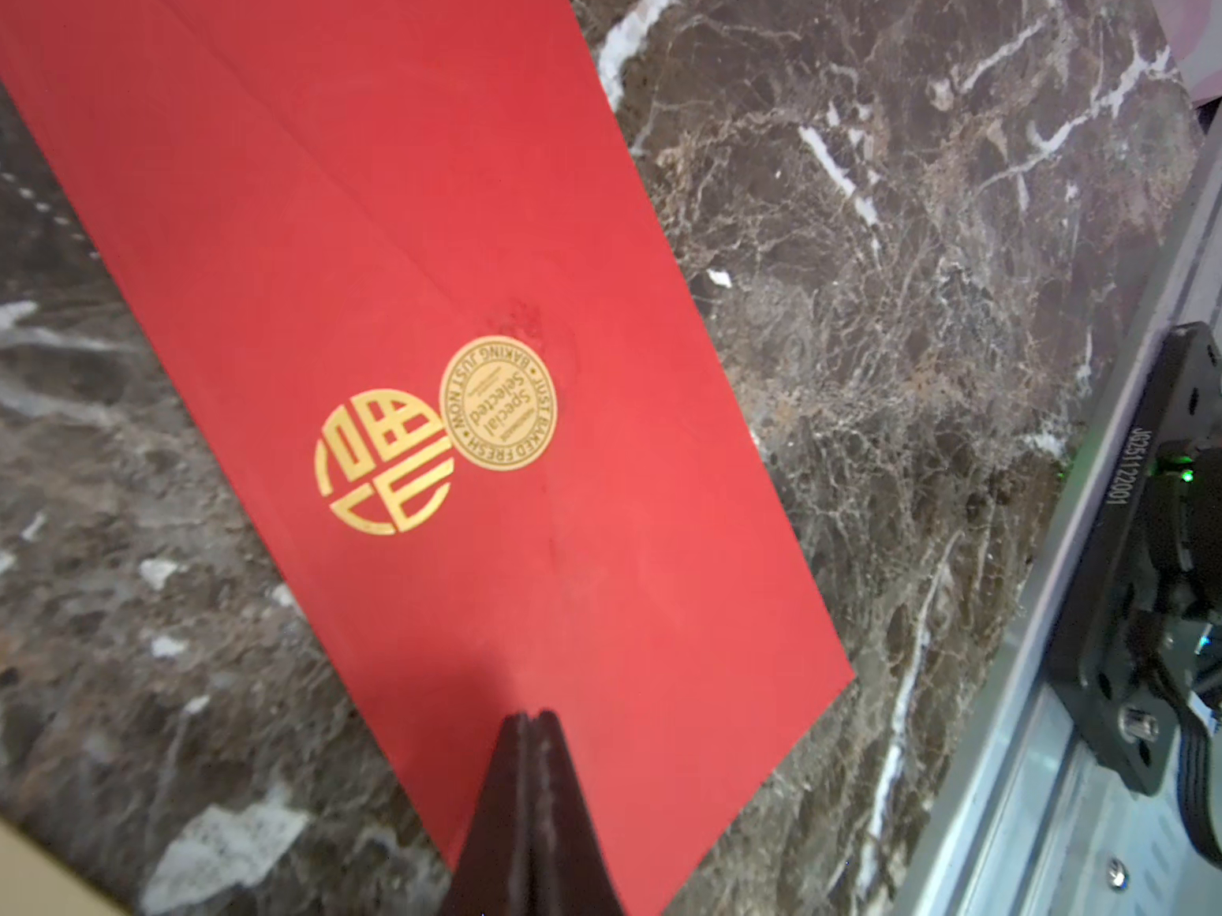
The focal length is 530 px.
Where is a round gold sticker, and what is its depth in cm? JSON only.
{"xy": [498, 403], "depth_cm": 11.1}
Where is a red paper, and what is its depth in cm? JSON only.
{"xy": [446, 257], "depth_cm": 10.9}
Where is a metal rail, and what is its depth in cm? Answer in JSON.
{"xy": [1028, 759], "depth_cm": 18.2}
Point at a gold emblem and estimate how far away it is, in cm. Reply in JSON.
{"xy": [383, 461], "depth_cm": 10.1}
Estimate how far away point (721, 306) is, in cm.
14.1
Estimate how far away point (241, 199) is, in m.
0.095
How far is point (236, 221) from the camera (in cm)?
9.4
